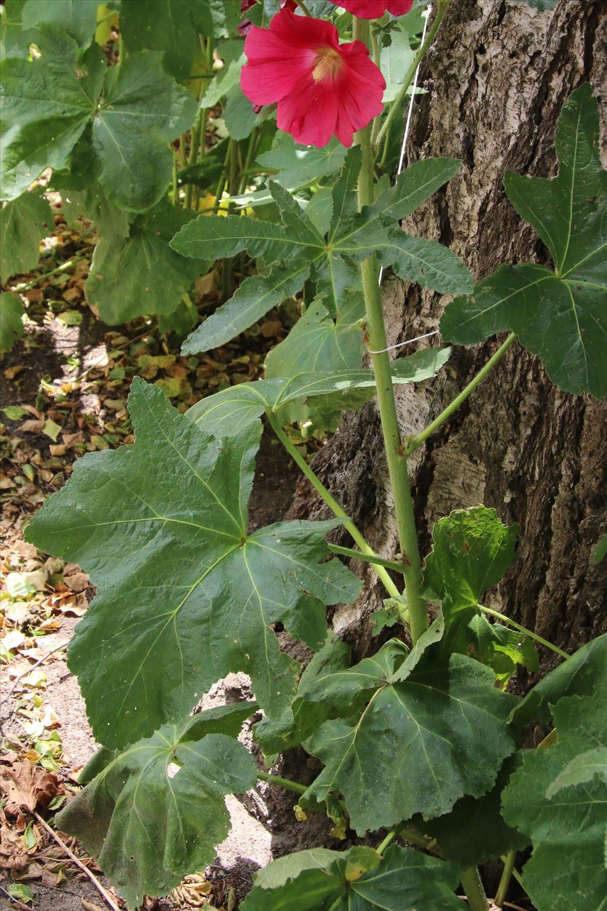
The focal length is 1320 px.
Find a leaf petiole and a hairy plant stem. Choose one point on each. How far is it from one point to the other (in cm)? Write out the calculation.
Leaf petiole: pixel (329, 501), depth ~ 96.0 cm
Hairy plant stem: pixel (385, 390), depth ~ 90.7 cm
Offset in the image plane ~ 8.7 cm
Depth offset = 96.0 - 90.7 = 5.3 cm
Total distance = sqrt(offset in the image plane**2 + depth offset**2) = sqrt(8.7**2 + 5.3**2) = 10.2 cm
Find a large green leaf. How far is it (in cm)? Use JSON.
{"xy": [183, 574], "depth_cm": 88.1}
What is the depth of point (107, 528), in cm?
89.5
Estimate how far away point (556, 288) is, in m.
0.854
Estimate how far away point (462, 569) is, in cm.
95.1
